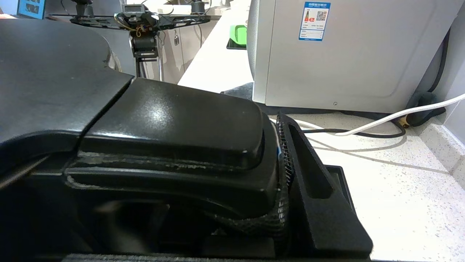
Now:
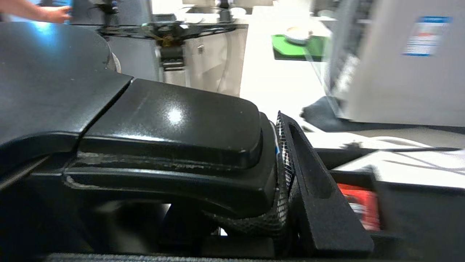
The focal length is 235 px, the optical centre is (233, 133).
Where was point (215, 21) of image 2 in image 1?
[188, 12]
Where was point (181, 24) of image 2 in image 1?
[152, 15]
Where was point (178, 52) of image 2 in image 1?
[152, 43]
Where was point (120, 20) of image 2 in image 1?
[95, 11]
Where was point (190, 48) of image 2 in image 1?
[163, 39]
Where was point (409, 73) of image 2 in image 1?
[306, 57]
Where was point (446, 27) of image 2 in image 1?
[328, 13]
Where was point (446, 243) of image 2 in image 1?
hidden
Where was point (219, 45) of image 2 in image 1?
[195, 36]
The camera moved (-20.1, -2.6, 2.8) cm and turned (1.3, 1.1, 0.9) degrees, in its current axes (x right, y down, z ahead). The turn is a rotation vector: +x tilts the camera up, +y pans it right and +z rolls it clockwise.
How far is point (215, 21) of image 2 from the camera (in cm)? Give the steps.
Same point in image 1: (188, 12)
Lens distortion: small
Without the rotation = (188, 12) rotated by (-1.3, -1.1, -0.9) degrees = (182, 19)
Shift in x = 182 - 215 = -33 px
Pixels from centre = 182 - 233 = -51 px
Depth = (focal length * move right - pixels from centre * move ahead) / shift = (235 * (-20.1) - (-51) * 2.8) / (-33) = (-4723.5 - (-142.8)) / (-33) = -4580.7 / (-33) = 138.8 cm
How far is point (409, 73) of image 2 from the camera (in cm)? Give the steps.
Same point in image 1: (306, 57)
Lens distortion: small
Without the rotation = (306, 57) rotated by (-1.3, -1.1, -0.9) degrees = (299, 62)
Shift in x = 299 - 409 = -110 px
Pixels from centre = 299 - 233 = 66 px
Depth = (focal length * move right - pixels from centre * move ahead) / shift = (235 * (-20.1) - 66 * 2.8) / (-110) = (-4723.5 - 184.8) / (-110) = -4908.3 / (-110) = 44.6 cm
